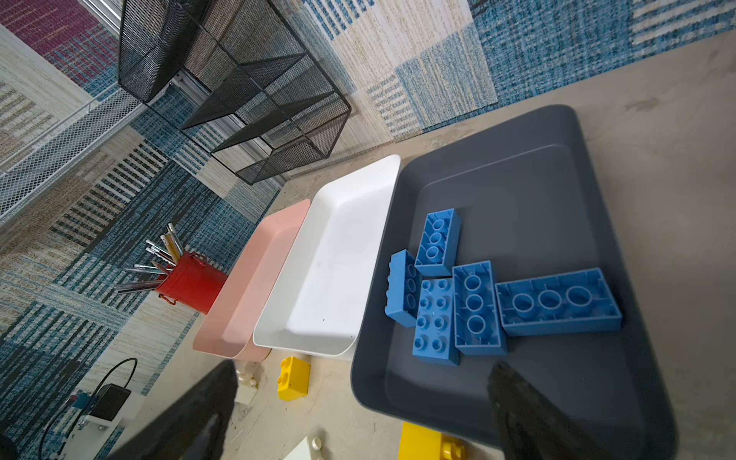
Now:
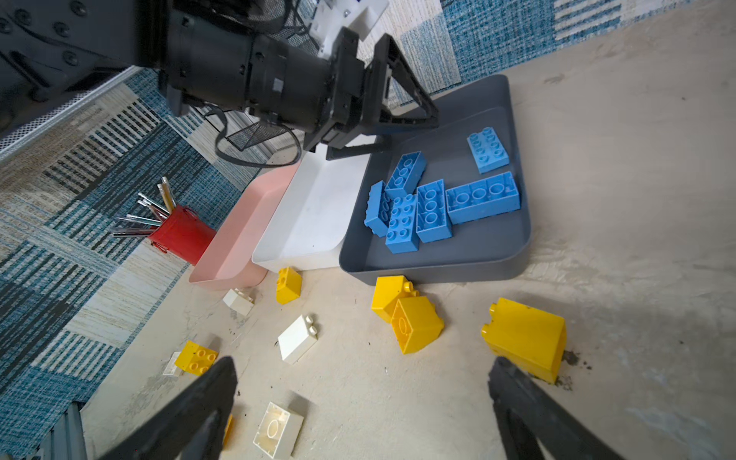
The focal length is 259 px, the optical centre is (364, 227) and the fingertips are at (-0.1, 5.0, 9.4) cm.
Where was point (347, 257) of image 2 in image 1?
[361, 368]
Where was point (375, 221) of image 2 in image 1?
[399, 314]
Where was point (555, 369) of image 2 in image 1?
out of view
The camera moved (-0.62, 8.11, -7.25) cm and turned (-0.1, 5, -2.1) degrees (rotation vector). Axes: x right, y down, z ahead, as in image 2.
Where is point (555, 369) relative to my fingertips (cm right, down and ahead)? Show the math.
Match in image 1: out of view, so can't triangulate
Estimated depth ~ 15.7 cm
Right of the camera ~ 11.6 cm
Down from the camera ~ 8.1 cm
From the fingertips = (right, down, depth) - fingertips = (11.6, 8.1, 15.7) - (-0.1, 5.0, 9.4) = (11.7, 3.1, 6.3) cm
Would the fingertips close on that exact spot? no
